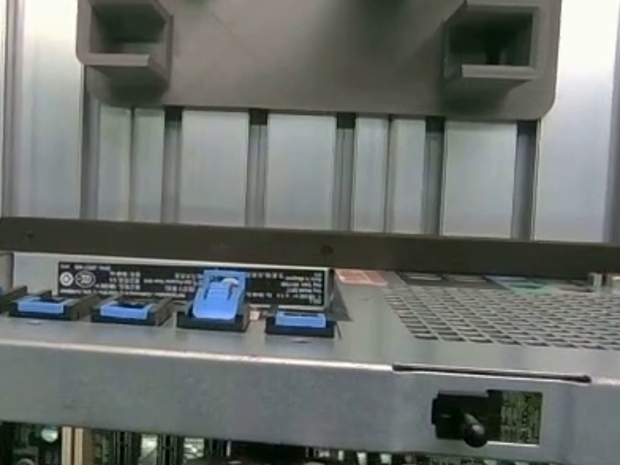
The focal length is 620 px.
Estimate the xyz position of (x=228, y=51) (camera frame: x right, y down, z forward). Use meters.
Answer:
(-0.037, -0.082, 0.277)

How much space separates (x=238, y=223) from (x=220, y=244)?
0.017 metres

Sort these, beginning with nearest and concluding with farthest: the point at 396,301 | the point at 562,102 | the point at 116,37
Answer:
the point at 396,301
the point at 116,37
the point at 562,102

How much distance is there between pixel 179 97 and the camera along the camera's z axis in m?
0.278

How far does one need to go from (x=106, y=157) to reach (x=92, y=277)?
0.188ft

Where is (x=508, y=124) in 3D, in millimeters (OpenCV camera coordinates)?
(87, -48, 287)

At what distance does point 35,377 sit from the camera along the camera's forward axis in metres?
0.119

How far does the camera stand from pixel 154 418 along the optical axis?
12.0cm

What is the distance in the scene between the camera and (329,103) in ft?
0.920

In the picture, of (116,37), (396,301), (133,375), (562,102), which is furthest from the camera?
(562,102)

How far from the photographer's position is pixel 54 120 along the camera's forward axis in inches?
11.11

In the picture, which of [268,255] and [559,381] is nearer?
[559,381]

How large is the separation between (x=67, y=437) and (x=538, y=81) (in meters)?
0.256

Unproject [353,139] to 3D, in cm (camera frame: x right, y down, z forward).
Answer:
(1.9, -4.2, 28.7)

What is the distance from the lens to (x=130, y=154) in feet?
0.932

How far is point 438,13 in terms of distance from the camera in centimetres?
27.8

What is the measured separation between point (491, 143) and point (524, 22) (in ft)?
0.186

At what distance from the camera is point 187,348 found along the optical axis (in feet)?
0.399

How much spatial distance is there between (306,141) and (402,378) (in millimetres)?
180

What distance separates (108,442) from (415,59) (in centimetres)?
21.7

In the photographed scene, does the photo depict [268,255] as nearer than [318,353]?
No

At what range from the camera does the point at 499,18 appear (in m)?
0.247

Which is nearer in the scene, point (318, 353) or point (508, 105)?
point (318, 353)
